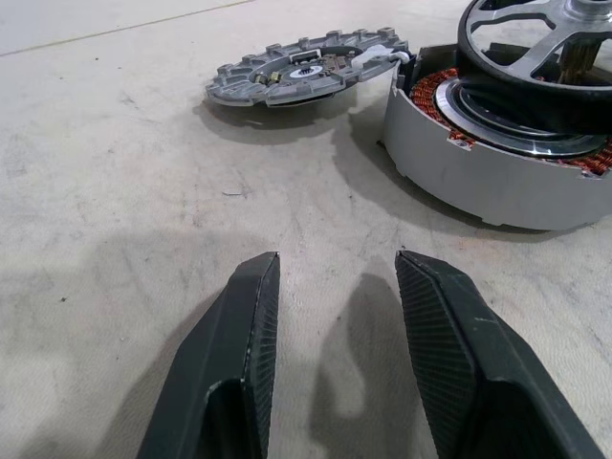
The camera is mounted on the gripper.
Prompt: From the camera, how far is the spot at (x=403, y=220) in millimeters?
Response: The depth is 117mm.

Prompt: Tell me: the spot at (x=173, y=265) or the spot at (x=468, y=336), which is nearer the camera?
Response: The spot at (x=468, y=336).

Prompt: Find out if the spot at (x=369, y=40) is farther than 300mm from the camera
Response: no

Prompt: Which object lies further away from the lens, the spot at (x=113, y=128) or the spot at (x=603, y=92)?
Response: Probably the spot at (x=113, y=128).

